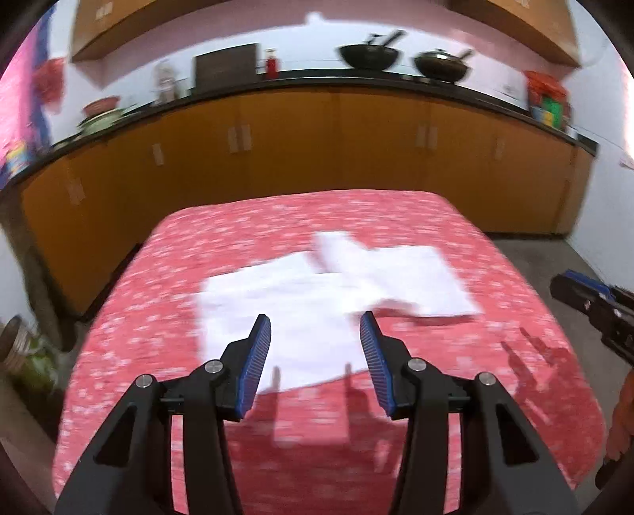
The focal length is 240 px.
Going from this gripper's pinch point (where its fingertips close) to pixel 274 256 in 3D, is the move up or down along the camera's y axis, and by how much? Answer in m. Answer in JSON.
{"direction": "up", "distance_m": 0.036}

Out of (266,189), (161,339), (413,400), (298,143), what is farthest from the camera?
(266,189)

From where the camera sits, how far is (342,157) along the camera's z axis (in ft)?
3.007

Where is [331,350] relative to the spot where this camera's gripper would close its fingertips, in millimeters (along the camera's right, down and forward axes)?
(12, 40, 56)

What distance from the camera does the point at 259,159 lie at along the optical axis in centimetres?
91.3

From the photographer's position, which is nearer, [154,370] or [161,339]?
[154,370]

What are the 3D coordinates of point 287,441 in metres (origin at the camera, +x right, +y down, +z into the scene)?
(-0.019, 0.122, 0.128)

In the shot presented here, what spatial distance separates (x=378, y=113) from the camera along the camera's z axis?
804 millimetres

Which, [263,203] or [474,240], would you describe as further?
[263,203]

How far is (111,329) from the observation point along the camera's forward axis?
0.194 metres

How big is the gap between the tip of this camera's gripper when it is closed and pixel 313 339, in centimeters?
7.2

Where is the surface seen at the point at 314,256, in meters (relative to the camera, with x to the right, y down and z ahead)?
(-0.003, -0.001, 0.289)

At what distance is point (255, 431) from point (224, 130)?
99.3cm

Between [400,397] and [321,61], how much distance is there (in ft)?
5.083

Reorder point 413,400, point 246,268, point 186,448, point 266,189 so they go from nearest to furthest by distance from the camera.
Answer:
1. point 186,448
2. point 413,400
3. point 246,268
4. point 266,189

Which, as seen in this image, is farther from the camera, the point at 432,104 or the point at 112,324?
the point at 432,104

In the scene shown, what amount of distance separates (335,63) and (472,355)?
1.513 metres

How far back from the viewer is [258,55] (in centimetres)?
103.0

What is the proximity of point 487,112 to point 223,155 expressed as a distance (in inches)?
46.27

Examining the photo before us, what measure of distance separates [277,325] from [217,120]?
92.4 cm

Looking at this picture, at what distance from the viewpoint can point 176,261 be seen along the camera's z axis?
29.2 cm

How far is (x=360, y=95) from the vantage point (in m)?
0.764

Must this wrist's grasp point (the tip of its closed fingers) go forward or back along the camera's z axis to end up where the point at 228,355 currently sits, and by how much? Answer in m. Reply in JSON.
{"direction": "back", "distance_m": 0.046}

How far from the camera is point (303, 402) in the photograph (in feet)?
0.501

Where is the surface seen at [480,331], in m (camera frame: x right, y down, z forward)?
(0.156, 0.071, 0.188)

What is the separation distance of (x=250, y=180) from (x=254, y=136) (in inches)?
7.41

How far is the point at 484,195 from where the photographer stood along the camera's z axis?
3.259ft
